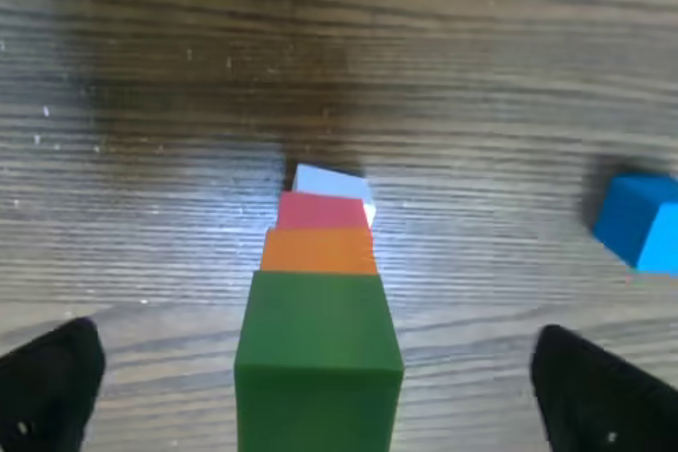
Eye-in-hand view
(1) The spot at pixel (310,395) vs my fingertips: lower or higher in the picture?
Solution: lower
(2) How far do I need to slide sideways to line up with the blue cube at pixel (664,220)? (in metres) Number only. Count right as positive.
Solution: +0.11
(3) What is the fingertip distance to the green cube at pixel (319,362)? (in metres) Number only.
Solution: 0.03
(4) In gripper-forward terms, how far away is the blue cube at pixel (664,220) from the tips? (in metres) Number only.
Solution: 0.06
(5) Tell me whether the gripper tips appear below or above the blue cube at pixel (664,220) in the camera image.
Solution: below
